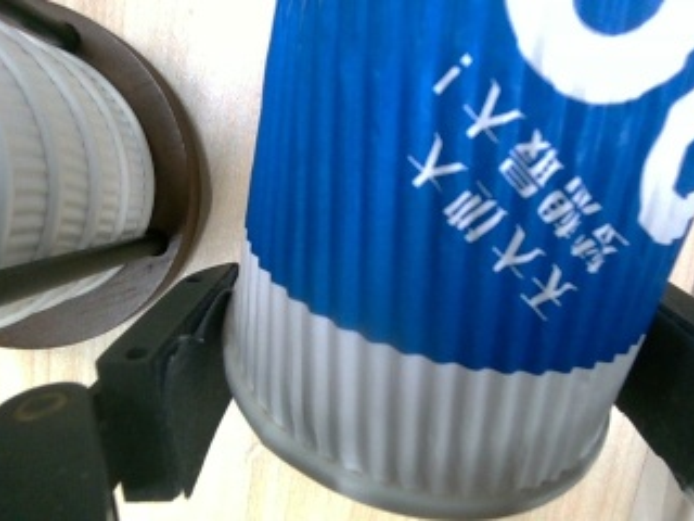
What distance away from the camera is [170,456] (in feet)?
0.198

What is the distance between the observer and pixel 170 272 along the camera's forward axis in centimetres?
15.4

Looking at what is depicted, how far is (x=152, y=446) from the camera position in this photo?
59 millimetres

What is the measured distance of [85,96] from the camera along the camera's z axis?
0.121 meters

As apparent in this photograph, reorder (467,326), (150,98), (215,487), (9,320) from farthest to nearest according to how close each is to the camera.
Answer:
1. (215,487)
2. (150,98)
3. (9,320)
4. (467,326)

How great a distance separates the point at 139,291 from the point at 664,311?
0.142m

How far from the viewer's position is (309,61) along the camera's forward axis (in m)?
0.047

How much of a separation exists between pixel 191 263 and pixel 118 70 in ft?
0.205

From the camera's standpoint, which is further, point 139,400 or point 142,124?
point 142,124

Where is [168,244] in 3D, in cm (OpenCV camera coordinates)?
(-5.6, -0.5, 15.1)

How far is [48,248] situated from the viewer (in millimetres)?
103

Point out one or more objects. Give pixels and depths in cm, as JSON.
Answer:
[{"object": "held cup", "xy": [454, 250], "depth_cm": 4.3}]

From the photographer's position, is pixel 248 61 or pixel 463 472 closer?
pixel 463 472

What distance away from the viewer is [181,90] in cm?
15.5

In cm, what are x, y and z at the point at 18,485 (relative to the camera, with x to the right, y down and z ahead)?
(-3.0, 2.1, 4.4)

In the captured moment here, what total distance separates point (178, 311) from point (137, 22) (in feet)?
0.400

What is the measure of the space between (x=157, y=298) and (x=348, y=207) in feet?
0.424

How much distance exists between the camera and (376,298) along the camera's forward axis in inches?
1.84
